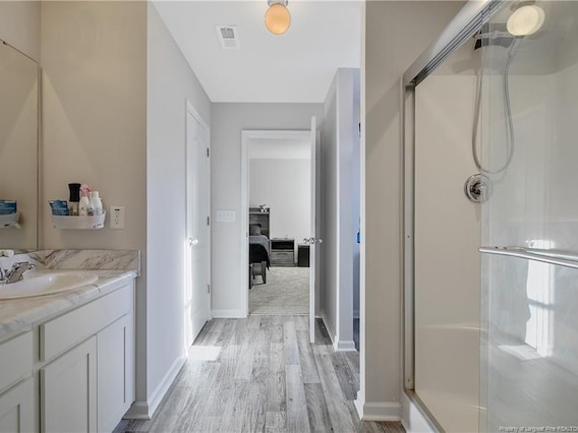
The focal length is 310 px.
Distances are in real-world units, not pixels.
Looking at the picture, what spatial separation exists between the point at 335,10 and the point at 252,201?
604 centimetres

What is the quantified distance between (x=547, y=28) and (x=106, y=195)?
7.30 ft

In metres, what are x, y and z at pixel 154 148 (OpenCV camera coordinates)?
(-0.82, -0.41, 1.84)

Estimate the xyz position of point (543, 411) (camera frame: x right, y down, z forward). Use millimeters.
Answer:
(1028, 787, 1260)

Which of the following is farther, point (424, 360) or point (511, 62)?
point (424, 360)

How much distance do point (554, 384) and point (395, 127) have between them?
139cm

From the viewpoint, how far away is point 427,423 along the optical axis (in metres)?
1.49

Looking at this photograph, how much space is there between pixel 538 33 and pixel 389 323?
1.52 m

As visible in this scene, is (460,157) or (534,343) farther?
(460,157)

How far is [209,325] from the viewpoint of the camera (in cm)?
321

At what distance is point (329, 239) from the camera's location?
10.4ft

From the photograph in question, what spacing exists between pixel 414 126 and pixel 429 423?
1526mm

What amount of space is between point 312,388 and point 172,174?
179 cm

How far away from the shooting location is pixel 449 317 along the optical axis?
184 cm

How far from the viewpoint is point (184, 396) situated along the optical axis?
77.2 inches

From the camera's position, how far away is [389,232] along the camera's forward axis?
1796mm

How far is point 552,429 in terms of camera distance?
1188 mm

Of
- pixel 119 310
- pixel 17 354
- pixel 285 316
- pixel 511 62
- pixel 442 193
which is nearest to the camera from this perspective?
pixel 17 354

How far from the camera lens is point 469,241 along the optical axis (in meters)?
1.89

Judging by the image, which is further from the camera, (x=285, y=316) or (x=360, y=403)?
(x=285, y=316)

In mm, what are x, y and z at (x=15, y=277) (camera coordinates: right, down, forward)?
(-1231, 277, 1354)

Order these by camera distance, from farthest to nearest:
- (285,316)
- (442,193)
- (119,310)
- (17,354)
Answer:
(285,316) > (442,193) > (119,310) > (17,354)

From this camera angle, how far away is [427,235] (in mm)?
1801
